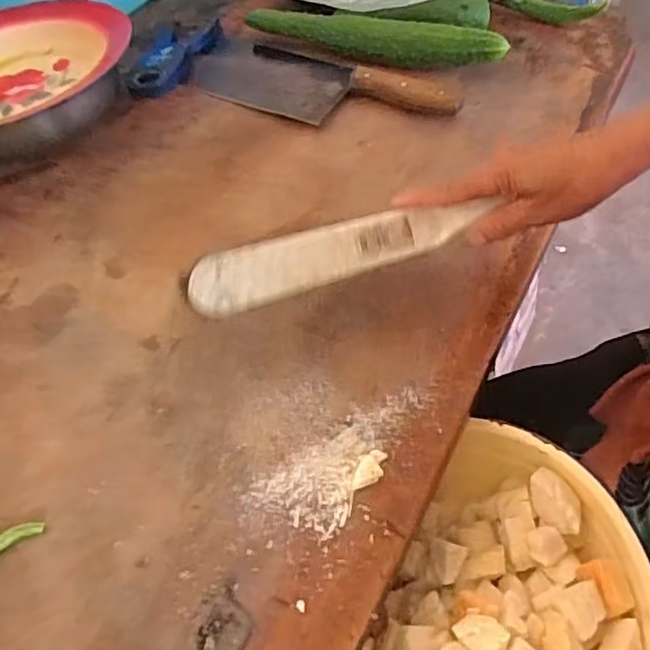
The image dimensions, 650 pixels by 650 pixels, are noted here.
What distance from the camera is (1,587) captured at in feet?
1.312

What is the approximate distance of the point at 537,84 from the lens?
581 millimetres

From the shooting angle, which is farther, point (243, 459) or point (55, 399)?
point (55, 399)

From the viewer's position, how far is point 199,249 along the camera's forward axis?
52.3cm

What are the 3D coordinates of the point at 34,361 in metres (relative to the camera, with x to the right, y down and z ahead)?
(-0.205, 0.022, 0.480)

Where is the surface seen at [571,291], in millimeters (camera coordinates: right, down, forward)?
(502, -67, 1183)

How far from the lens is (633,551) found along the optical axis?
37.3cm

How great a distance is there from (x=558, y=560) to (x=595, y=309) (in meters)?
0.882

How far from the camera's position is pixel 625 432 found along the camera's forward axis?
39.9 cm

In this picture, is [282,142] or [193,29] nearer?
[282,142]

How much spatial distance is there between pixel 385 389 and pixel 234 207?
0.222m

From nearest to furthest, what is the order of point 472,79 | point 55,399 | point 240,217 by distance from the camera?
point 55,399, point 240,217, point 472,79

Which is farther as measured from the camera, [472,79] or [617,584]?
[472,79]

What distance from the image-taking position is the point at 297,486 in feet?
1.323

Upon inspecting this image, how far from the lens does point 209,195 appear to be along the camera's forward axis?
0.551m

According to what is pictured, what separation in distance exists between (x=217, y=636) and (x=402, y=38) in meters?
0.522

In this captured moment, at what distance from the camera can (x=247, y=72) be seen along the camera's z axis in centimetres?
64.4

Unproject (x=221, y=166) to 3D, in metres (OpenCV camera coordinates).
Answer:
(-0.095, -0.149, 0.566)

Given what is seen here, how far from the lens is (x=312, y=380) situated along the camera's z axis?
0.439 m

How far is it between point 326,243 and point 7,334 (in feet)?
0.839

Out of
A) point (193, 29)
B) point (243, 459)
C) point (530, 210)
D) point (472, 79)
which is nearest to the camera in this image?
point (530, 210)

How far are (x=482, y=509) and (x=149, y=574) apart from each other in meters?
0.221

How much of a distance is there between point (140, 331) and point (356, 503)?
0.211 meters
